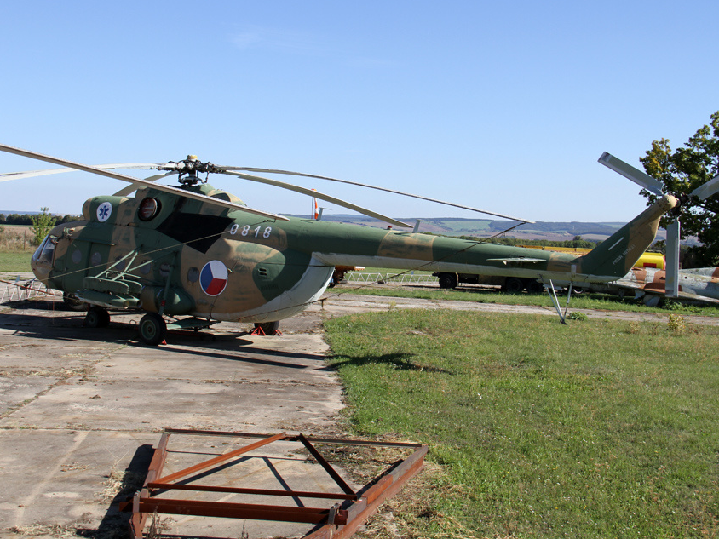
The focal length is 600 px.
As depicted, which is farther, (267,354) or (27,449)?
(267,354)

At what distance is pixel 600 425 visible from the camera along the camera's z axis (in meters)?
8.80

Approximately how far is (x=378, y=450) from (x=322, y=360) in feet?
19.3

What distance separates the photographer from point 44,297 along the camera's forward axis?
21163 mm

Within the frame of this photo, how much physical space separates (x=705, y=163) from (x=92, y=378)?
33215 mm

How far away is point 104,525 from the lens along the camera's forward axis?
18.2 feet

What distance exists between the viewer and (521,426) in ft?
28.4

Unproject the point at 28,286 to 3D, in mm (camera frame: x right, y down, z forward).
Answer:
(-9263, 476, 17085)

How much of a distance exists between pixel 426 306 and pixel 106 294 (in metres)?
13.3

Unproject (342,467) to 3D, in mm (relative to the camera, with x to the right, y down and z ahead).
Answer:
(-203, 2322, 7118)

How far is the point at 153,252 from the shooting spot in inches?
582

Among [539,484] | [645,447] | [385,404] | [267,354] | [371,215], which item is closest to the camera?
[539,484]

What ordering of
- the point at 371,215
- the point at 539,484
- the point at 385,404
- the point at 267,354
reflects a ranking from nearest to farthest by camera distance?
the point at 539,484 < the point at 385,404 < the point at 371,215 < the point at 267,354

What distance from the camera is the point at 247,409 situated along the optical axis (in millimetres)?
9437

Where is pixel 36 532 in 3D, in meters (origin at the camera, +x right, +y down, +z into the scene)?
(-2.83, 2.31, 5.38)

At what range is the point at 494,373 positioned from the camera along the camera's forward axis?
12.1 m

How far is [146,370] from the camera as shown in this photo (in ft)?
38.5

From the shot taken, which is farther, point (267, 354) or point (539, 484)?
point (267, 354)

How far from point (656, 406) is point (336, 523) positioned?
22.5 ft

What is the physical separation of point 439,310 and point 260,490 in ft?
57.5

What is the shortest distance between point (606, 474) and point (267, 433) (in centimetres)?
422

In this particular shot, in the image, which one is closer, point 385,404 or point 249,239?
point 385,404

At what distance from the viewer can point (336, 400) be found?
10.1m
